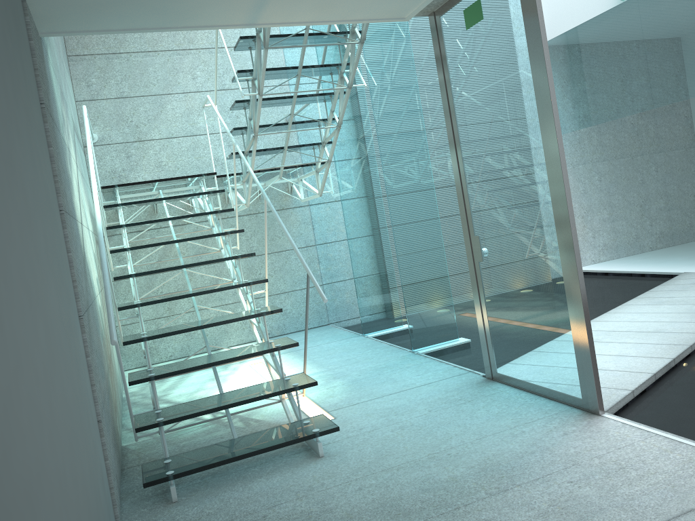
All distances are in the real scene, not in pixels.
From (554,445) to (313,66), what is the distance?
9.47 ft

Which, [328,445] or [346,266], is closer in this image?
[328,445]

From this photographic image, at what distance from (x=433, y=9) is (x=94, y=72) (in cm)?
344

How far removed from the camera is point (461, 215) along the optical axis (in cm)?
334

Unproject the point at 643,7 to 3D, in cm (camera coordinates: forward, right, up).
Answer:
(562, 276, 217)

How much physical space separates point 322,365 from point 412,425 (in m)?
1.58

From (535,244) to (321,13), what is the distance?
4.90 ft

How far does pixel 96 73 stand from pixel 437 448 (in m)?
4.51

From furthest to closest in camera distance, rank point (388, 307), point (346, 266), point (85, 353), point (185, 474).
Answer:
point (346, 266) > point (388, 307) > point (185, 474) > point (85, 353)

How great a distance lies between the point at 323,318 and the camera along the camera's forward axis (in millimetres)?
6014

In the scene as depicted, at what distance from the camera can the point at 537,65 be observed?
8.43ft

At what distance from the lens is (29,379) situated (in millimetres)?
1105

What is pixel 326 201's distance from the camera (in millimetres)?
5470

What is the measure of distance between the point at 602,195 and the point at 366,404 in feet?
17.2

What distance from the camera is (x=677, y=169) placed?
7746mm

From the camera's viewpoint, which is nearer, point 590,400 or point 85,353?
point 85,353

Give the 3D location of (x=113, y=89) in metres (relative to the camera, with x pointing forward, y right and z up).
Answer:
(5.39, -2.10, 1.35)

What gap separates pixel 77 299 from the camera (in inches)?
89.2

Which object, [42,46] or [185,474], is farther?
[42,46]

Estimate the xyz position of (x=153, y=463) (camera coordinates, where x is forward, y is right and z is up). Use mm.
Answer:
(2571, -831, -958)

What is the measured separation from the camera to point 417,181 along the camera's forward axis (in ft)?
12.4

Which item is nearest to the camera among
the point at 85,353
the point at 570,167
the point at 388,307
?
the point at 85,353

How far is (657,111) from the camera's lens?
7650 mm
